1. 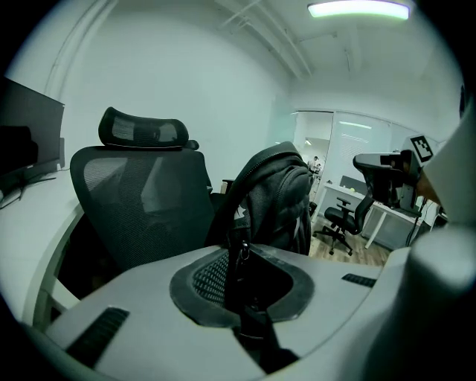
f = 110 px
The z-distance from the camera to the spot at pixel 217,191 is 6.2ft.
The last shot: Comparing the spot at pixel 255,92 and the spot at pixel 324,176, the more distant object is the spot at pixel 324,176.
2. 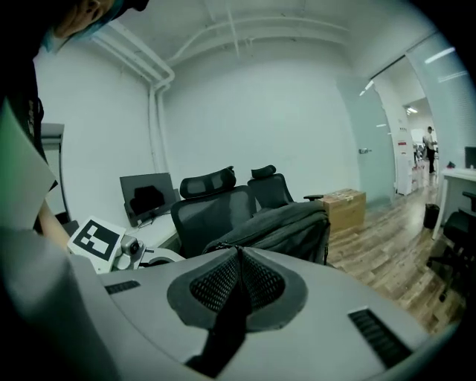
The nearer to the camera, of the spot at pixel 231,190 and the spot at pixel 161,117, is the spot at pixel 231,190.
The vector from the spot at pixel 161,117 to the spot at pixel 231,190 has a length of 6.1ft.
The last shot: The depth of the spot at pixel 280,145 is 4.9ft.
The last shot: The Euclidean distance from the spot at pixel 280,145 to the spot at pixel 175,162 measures 5.4ft.
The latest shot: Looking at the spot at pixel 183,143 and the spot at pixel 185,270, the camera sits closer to the spot at pixel 185,270.
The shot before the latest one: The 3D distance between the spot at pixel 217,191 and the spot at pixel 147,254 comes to 5.4ft.
